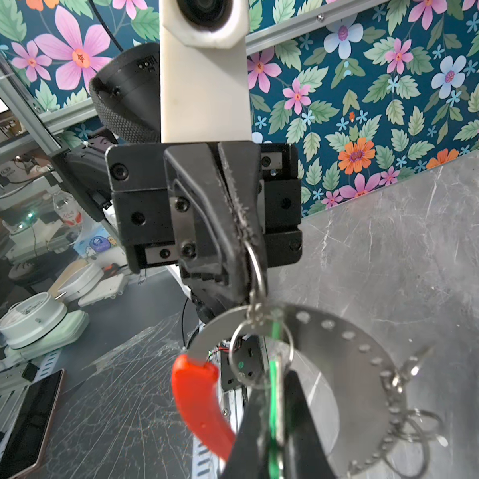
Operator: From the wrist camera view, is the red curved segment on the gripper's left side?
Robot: Yes.
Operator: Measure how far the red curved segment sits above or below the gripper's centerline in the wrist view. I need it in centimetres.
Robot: 0.8 up
